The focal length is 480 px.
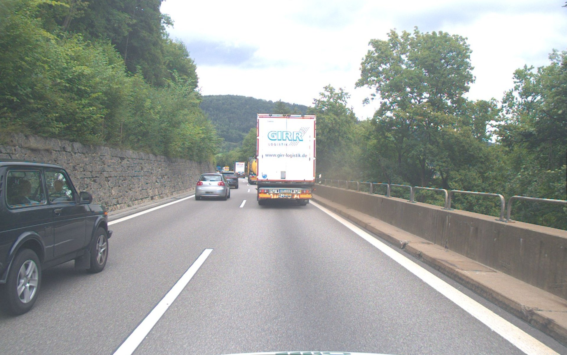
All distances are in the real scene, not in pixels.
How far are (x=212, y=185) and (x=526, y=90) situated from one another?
2699 centimetres

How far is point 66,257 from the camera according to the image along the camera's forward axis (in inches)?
237

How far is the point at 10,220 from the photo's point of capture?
4.76 meters

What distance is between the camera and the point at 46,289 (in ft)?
19.9

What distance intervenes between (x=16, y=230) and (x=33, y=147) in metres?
8.62

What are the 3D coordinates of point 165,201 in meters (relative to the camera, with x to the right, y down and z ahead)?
(-6.46, 1.31, 25.10)

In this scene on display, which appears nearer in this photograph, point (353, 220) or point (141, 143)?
point (353, 220)

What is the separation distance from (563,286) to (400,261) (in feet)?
10.1

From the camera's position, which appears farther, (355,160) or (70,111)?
(355,160)

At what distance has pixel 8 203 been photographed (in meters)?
4.82

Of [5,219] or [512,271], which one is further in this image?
[512,271]

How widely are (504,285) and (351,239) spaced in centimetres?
539

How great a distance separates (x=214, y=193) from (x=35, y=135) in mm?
12780

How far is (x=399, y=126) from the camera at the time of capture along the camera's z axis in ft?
106

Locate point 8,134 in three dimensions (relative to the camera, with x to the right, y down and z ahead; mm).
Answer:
(-6697, -922, 11422)

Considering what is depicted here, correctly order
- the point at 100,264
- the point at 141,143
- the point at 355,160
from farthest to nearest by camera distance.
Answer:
the point at 355,160, the point at 141,143, the point at 100,264

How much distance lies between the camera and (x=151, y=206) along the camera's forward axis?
69.9 ft

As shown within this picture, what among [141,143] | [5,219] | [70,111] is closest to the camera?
[5,219]

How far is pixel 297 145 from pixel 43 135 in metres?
9.84

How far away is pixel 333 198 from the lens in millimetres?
25183

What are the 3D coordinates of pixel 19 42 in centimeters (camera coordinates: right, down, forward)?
(-677, -318, 1203)

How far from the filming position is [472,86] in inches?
1153

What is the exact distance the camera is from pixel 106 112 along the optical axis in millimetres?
17055
